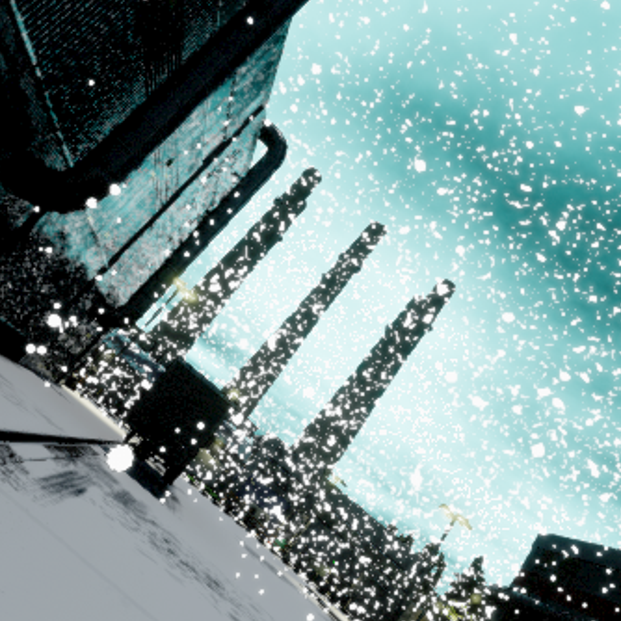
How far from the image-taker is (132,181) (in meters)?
19.5

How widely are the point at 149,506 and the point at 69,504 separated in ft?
25.3

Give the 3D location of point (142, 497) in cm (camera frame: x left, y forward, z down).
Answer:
(478, 1638, 524)

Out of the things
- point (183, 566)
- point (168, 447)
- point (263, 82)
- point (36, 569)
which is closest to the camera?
point (36, 569)

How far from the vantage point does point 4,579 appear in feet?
14.6

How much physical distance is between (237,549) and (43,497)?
20.1m

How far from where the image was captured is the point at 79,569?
6040 mm

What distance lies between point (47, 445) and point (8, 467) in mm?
3780

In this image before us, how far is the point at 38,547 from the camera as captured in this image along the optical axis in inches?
223

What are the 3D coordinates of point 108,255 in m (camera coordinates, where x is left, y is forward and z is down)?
(7.93, 22.69, -2.13)

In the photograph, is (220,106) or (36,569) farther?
(220,106)

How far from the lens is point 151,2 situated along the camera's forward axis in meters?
13.0

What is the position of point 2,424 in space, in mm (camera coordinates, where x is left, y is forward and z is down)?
(4378, 8147, 1620)

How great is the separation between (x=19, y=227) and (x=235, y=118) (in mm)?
11864

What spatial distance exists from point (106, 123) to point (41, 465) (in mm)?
9316

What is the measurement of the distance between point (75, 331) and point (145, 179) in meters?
9.35

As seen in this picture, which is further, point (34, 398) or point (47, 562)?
point (34, 398)

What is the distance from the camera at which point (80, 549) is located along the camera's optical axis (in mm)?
6797

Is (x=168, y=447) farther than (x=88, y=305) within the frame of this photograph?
No

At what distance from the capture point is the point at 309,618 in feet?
23.2

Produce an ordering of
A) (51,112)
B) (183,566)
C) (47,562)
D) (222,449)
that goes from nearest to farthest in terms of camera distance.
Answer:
(47,562)
(183,566)
(51,112)
(222,449)

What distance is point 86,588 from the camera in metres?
5.71

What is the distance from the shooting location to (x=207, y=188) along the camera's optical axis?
28.9 meters
